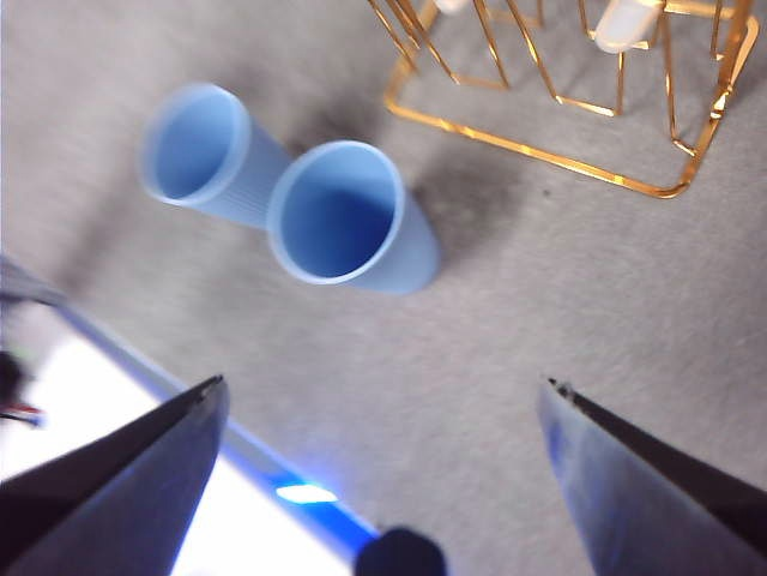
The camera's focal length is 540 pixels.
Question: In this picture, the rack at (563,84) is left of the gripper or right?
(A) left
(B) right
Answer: B

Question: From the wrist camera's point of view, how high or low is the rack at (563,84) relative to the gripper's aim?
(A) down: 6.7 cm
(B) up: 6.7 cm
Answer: B

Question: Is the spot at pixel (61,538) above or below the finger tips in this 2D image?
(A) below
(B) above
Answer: A

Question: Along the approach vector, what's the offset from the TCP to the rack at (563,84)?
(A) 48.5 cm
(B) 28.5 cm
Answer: B

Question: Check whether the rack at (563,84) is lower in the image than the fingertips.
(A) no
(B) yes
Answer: A

